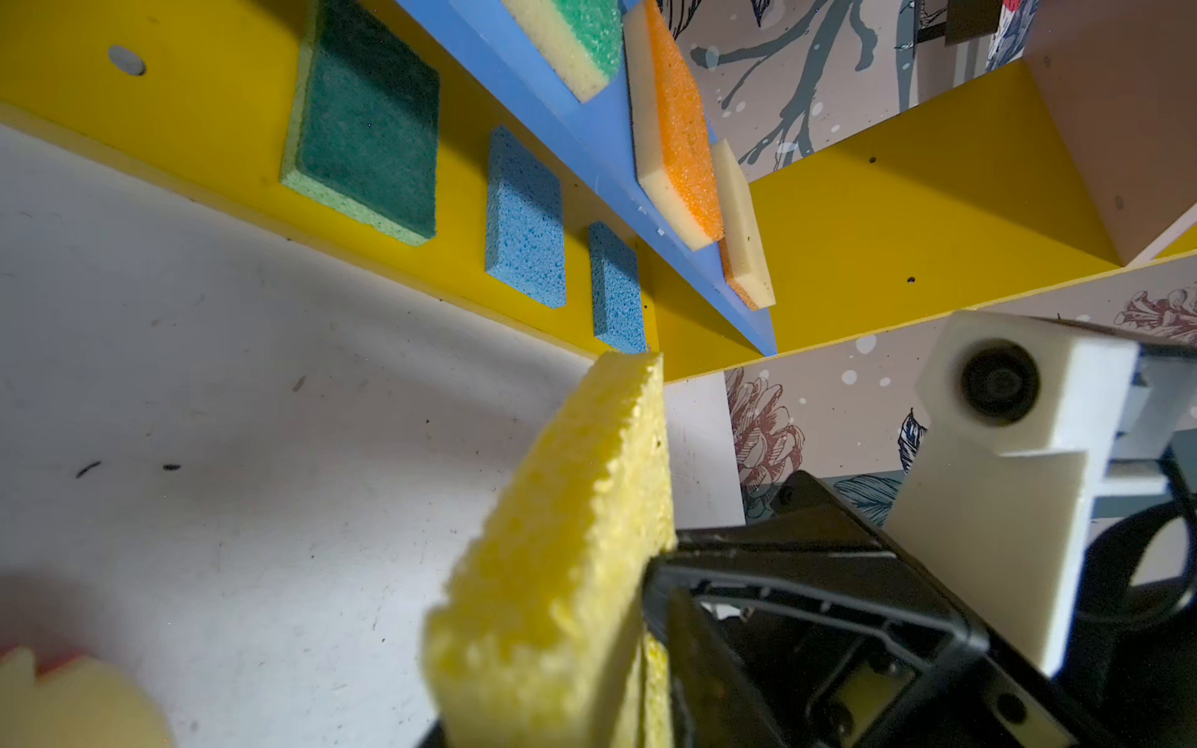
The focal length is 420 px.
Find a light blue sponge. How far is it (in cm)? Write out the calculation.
Position in the image: (525, 235)
Edge pixels: (519, 142), (526, 295)
Apparent span = sqrt((526 - 519)^2 + (295 - 142)^2) = 153 px
True span: about 12.2 cm
Distance = focal length * true span / apparent span = 420 * 12.2 / 153 = 33.5 cm
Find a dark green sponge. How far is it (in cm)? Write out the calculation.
Position in the image: (359, 159)
Edge pixels: (293, 108), (437, 131)
Apparent span = sqrt((437 - 293)^2 + (131 - 108)^2) = 146 px
True span: about 7.5 cm
Distance = focal length * true span / apparent span = 420 * 7.5 / 146 = 21.6 cm
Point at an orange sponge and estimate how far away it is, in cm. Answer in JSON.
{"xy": [675, 172], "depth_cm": 20.1}
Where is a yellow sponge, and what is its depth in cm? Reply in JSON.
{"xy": [525, 627], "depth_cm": 4.2}
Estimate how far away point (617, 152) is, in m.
0.20
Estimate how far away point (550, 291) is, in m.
0.33
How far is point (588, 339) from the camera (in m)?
0.39
